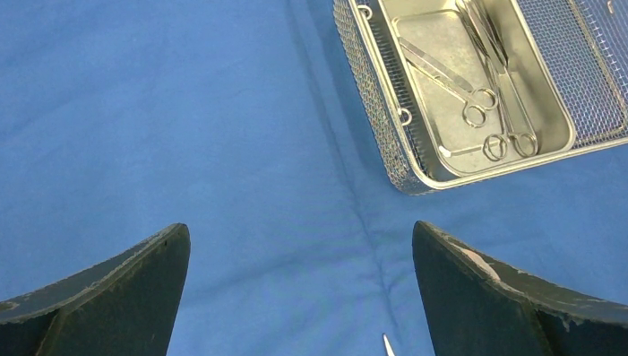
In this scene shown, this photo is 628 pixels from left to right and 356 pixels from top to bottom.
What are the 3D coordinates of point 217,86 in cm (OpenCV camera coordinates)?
(-9.8, -9.2, 39.0)

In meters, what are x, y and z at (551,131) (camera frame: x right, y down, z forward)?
(0.252, -0.050, 0.417)

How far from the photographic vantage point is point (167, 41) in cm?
39.4

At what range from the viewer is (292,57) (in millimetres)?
415

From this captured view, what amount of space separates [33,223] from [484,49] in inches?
19.46

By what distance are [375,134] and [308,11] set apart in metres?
0.165

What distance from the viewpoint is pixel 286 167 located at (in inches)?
14.94

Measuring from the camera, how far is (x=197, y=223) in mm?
350

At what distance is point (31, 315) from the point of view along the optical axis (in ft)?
0.212

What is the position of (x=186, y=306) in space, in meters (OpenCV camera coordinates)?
(-0.110, 0.111, 0.329)

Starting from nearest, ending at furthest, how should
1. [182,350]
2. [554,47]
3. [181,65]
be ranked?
[182,350]
[181,65]
[554,47]

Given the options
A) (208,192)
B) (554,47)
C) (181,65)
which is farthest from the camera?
(554,47)

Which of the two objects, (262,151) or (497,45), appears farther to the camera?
(497,45)

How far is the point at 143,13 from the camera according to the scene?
0.397 m

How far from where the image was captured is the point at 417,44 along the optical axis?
439 millimetres

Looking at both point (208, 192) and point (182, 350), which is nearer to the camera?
point (182, 350)

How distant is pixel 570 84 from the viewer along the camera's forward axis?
0.466m

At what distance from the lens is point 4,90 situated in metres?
0.351

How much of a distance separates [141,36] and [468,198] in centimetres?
37.5

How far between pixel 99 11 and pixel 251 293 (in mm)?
321

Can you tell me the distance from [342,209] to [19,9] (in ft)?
1.226

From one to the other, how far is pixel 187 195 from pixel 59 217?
0.110 meters

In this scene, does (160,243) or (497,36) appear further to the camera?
(497,36)
